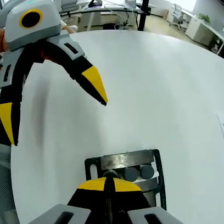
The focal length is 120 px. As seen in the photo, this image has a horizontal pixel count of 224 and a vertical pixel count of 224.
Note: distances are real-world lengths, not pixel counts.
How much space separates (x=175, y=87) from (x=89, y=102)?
0.23 metres

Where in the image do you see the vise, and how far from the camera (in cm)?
[122, 160], 15.3 cm

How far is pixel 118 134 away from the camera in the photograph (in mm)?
215

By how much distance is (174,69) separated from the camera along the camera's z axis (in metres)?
0.32

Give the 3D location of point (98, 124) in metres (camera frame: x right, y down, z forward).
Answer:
(-0.027, 0.025, 0.222)

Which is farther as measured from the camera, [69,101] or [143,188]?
[69,101]

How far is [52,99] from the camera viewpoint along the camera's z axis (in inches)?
9.69

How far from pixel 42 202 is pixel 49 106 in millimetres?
208

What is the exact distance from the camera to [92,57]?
0.32 meters

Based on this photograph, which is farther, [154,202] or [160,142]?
[160,142]

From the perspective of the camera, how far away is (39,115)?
225mm

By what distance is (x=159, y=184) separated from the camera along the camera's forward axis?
0.17 m

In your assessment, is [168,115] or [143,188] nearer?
[143,188]

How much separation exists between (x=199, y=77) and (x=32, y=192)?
582 mm

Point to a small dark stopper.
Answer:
(111, 174)

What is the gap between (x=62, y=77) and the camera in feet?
0.91

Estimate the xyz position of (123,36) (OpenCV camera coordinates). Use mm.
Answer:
(49, -309, 402)

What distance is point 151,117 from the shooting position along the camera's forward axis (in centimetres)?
23.5

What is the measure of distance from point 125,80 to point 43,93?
20.9cm
